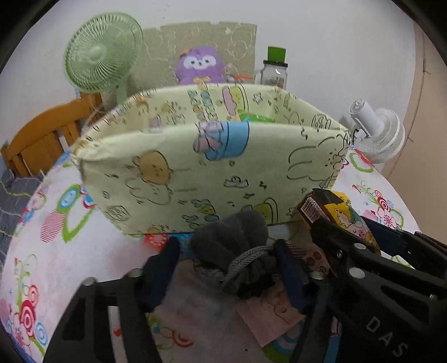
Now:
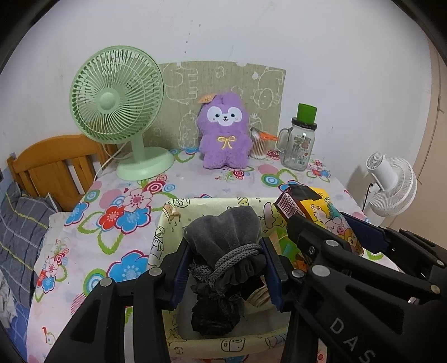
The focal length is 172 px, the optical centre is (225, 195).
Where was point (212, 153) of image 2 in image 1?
hidden
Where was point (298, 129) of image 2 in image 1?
[269, 68]
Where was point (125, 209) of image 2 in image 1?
hidden
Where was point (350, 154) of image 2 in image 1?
[332, 103]
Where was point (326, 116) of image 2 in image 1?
[300, 62]
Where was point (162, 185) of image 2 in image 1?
hidden
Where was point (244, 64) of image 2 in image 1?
[217, 22]
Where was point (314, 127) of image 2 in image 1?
[285, 65]
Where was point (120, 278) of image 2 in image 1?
hidden
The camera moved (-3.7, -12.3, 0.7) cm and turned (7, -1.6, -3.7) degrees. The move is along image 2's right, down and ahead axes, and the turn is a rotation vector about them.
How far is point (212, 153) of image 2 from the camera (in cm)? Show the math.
Same point in image 1: hidden, so can't triangulate
Depth by eye ~ 41.5 cm
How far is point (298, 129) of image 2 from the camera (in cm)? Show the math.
Same point in image 1: (269, 68)
Lens distortion: too large to triangulate
Depth by eye ~ 39.8 cm
